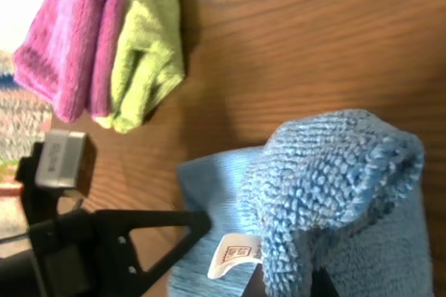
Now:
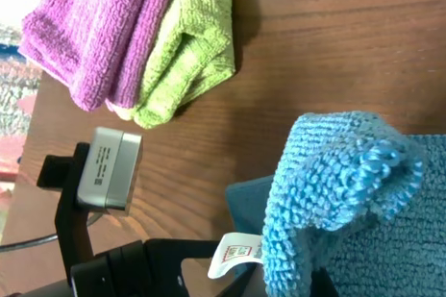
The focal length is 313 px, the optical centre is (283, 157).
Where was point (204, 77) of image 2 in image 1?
[160, 84]
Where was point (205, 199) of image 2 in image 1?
[168, 186]
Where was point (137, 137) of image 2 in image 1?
[81, 134]
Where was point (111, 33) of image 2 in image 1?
[77, 56]
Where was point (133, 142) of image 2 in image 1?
[77, 137]
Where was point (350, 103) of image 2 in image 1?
[259, 92]
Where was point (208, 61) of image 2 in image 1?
[159, 70]
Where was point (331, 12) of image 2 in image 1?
[245, 16]
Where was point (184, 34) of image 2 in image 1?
[133, 50]
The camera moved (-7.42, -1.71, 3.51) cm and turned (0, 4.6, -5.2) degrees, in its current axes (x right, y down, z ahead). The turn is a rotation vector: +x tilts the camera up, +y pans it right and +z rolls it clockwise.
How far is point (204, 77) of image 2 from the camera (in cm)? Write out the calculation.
In image 1: (160, 84)
Lens distortion: small
Corrected for the turn = (160, 84) rotated by (0, -4.6, 5.2) degrees = (138, 69)
Disparity in x = 138 - 204 = -66 px
Pixels from centre = 138 - 283 = -145 px
Depth = (focal length * move right - pixels from centre * move ahead) / disparity = (313 * (-7.42) - (-145) * 3.51) / (-66) = (-2322.46 - (-508.95)) / (-66) = -1813.51 / (-66) = 27.5 cm
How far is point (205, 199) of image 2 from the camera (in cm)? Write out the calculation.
In image 1: (168, 186)
Lens distortion: small
Corrected for the turn = (168, 186) rotated by (0, -4.6, 5.2) degrees = (136, 175)
Disparity in x = 136 - 205 = -69 px
Pixels from centre = 136 - 283 = -147 px
Depth = (focal length * move right - pixels from centre * move ahead) / disparity = (313 * (-7.42) - (-147) * 3.51) / (-69) = (-2322.46 - (-515.97)) / (-69) = -1806.49 / (-69) = 26.2 cm
